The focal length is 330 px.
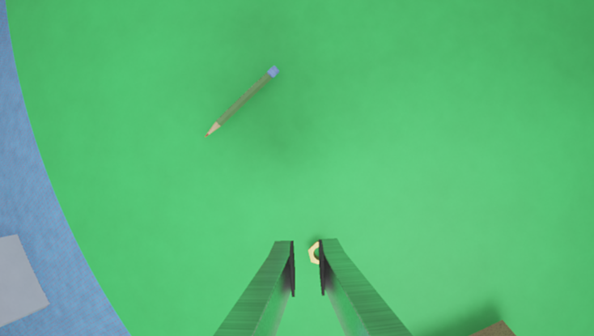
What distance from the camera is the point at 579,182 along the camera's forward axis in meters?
0.244

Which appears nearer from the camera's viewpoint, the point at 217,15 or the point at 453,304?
the point at 453,304

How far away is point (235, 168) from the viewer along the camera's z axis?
30.2 centimetres

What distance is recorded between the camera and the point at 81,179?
33.8 cm

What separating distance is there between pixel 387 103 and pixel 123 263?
0.327 metres

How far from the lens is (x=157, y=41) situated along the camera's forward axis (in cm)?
31.6

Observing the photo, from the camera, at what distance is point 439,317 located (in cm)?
27.2

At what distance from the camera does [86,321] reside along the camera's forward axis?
1130 millimetres

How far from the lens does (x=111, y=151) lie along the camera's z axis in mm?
328

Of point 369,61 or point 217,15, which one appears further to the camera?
point 217,15

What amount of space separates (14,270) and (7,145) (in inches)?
24.54

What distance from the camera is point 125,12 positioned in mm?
324

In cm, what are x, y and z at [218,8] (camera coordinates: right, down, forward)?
(-8.1, -16.3, 30.3)

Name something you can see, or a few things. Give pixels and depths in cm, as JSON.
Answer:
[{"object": "pencil", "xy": [244, 99], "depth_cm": 29.2}]

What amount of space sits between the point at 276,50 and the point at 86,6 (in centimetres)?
28.3

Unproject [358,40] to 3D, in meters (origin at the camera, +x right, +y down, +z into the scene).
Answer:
(0.056, -0.115, 0.280)

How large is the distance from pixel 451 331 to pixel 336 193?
7.14 inches
